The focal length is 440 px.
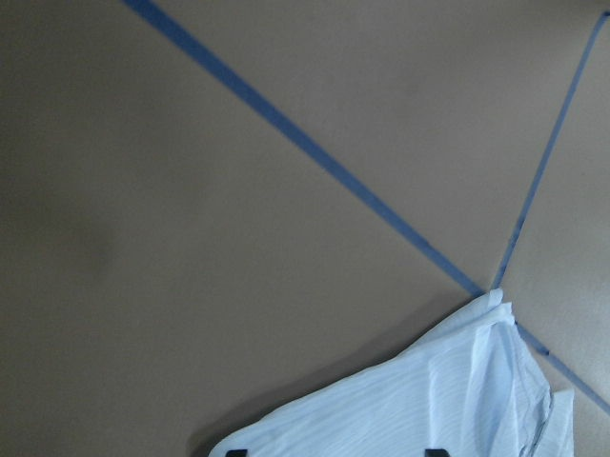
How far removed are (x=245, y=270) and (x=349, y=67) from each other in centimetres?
14.4

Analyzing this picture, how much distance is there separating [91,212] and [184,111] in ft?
0.219

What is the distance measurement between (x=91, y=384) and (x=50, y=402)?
17 millimetres

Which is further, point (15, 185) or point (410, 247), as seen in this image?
point (410, 247)

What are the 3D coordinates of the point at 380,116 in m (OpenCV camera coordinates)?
(0.051, -0.077, 0.298)

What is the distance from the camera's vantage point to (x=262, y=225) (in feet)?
0.830

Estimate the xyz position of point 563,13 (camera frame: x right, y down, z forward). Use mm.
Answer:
(247, -209, 422)

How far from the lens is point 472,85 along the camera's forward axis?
351mm

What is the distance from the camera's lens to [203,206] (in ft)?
0.762

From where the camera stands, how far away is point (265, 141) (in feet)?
0.821

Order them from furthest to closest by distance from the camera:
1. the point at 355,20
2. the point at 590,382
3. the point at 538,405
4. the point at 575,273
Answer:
the point at 590,382 → the point at 575,273 → the point at 538,405 → the point at 355,20

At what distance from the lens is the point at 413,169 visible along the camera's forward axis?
0.319m

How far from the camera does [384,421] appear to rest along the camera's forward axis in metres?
0.310

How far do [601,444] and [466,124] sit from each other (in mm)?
477

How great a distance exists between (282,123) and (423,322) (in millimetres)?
187

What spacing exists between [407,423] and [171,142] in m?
0.255

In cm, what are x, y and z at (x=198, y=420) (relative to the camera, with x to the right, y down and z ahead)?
(-5.8, 10.3, 24.0)

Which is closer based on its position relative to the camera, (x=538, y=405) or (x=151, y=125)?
(x=151, y=125)

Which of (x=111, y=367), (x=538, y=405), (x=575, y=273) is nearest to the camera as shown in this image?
(x=111, y=367)

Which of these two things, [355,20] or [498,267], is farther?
[498,267]

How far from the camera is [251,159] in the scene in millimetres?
246

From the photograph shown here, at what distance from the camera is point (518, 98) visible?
0.389m

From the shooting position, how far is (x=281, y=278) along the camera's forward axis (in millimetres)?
263
